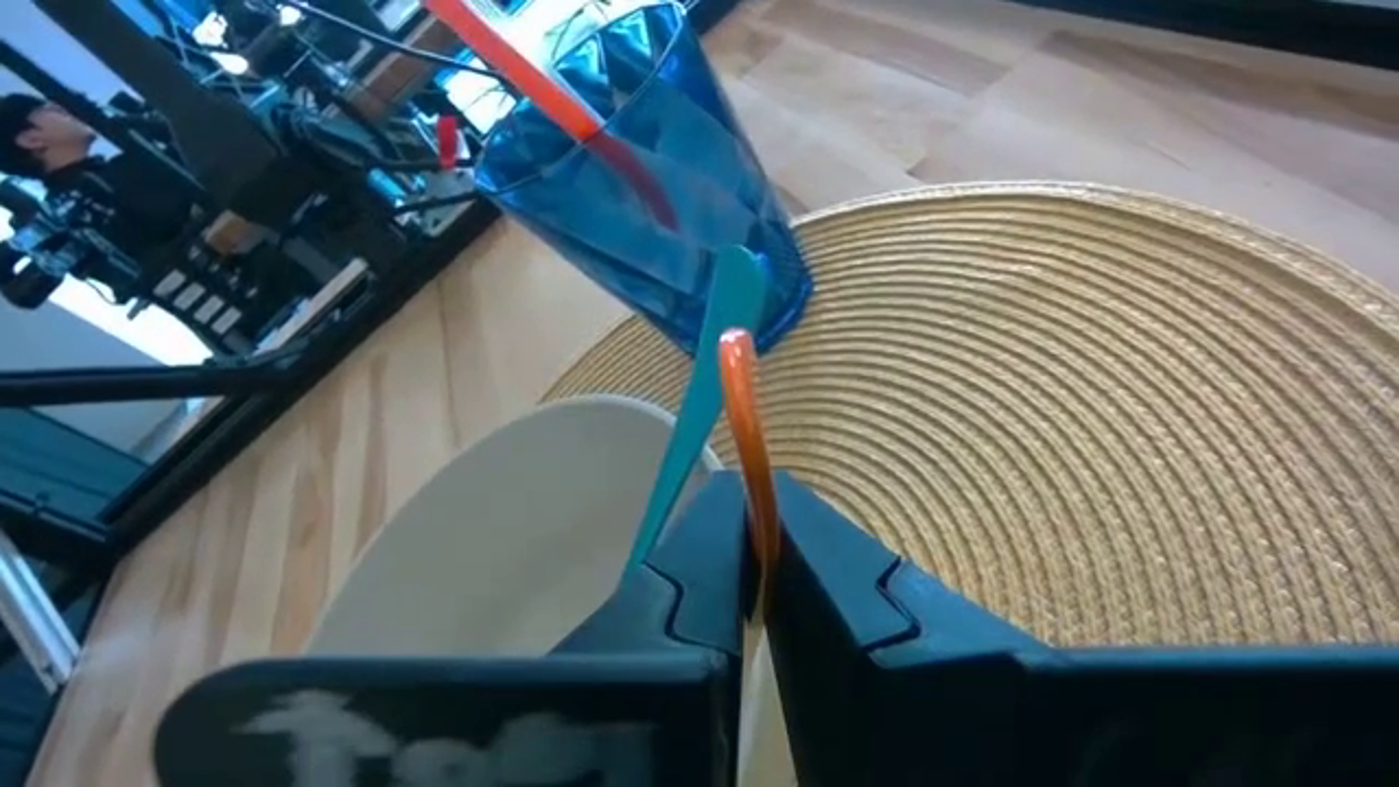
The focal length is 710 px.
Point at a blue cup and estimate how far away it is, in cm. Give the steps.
Pixel: (639, 228)
Edges: (559, 249), (752, 153)
Span in the image = sqrt((752 - 559)**2 + (249 - 153)**2) = 216 px
Real span ~ 7.3 cm
Depth = focal length * real span / span in the image = 710 * 7.3 / 216 = 24.0 cm
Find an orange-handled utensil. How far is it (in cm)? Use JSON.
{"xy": [739, 363], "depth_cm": 7.9}
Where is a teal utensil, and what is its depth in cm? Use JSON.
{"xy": [739, 280], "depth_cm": 16.8}
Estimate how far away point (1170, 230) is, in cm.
20.9
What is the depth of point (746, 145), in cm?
24.6
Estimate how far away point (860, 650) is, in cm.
6.1
